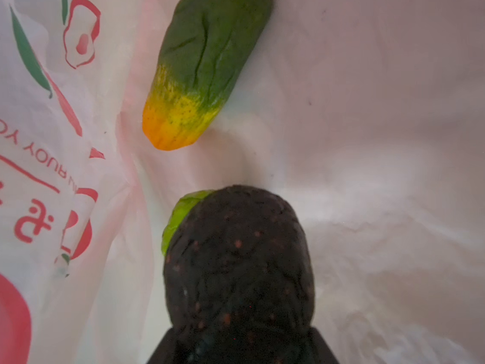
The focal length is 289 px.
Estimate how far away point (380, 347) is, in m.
0.16
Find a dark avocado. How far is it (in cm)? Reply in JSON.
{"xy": [235, 277], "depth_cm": 7.8}
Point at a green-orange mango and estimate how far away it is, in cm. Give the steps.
Pixel: (208, 53)
Edges: (164, 37), (238, 76)
Size in pixels = √((238 − 164)² + (76 − 37)²) = 84 px
Physical size ≈ 4.6 cm
Depth = focal length × physical size / size in pixels = 289 × 4.6 / 84 = 15.8 cm
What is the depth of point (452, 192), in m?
0.12
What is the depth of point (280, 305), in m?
0.08
